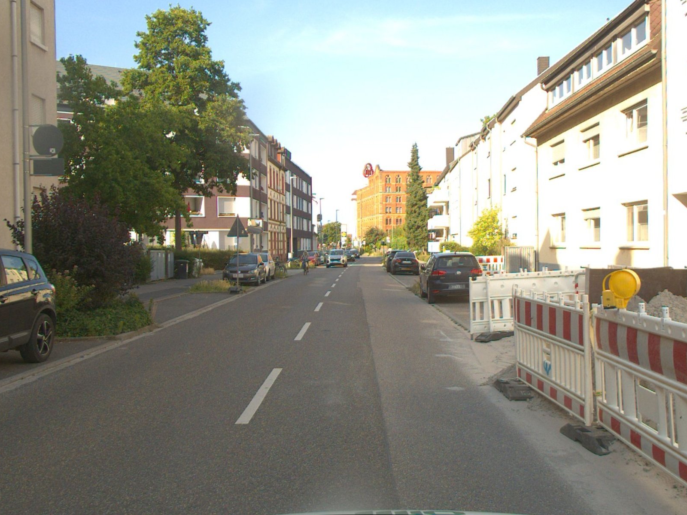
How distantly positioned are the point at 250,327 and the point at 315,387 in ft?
21.9

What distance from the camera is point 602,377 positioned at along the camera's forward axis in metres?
5.83

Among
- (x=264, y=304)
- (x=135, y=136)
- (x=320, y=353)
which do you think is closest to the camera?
(x=320, y=353)

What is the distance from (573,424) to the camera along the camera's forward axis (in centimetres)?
593

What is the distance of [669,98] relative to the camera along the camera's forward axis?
17.3 metres

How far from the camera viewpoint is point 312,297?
23.3 meters

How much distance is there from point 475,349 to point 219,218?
180 ft

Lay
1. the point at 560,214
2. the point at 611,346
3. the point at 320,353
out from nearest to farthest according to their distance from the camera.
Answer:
the point at 611,346 → the point at 320,353 → the point at 560,214

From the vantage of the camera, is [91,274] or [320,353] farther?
[91,274]

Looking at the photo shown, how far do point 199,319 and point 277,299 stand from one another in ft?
20.1

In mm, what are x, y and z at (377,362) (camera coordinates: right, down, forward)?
(483, 1415, 9785)

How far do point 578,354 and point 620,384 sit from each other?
27.2 inches

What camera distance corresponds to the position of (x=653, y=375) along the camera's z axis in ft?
15.4

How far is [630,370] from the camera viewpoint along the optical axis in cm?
517

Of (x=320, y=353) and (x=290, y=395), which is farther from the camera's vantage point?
(x=320, y=353)

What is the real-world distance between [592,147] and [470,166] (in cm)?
3930

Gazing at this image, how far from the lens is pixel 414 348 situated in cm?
1104

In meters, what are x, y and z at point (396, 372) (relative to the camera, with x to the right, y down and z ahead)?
(0.68, 1.42, 8.95)

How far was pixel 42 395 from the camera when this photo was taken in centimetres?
797

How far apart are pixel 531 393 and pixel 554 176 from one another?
2222cm

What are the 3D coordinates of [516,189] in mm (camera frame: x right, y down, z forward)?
(10291, -3875, 40722)

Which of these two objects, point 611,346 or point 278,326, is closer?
point 611,346

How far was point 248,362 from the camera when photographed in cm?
979
